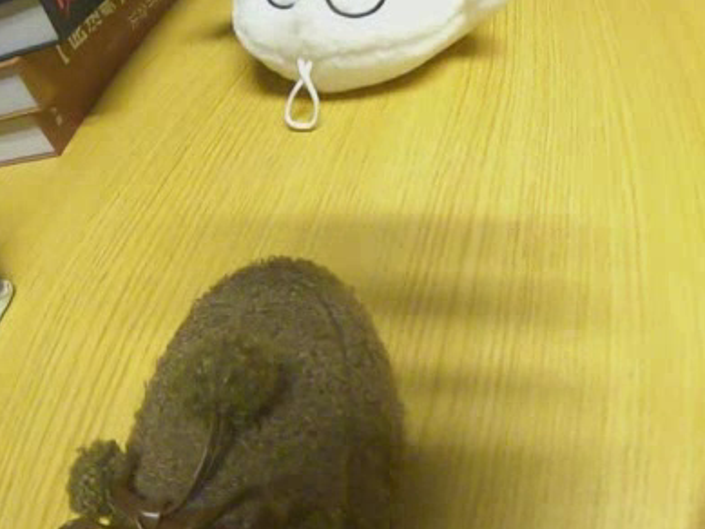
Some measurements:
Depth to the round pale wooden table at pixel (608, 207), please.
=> Around 0.24 m
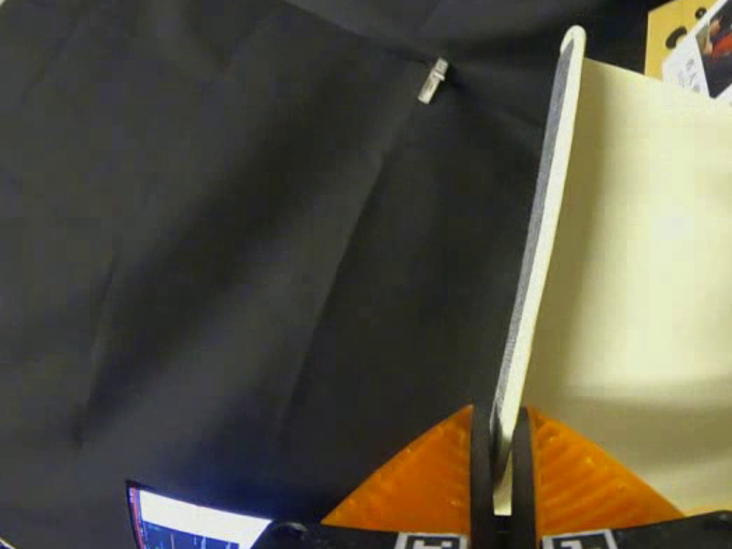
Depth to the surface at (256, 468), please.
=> Around 0.70 m
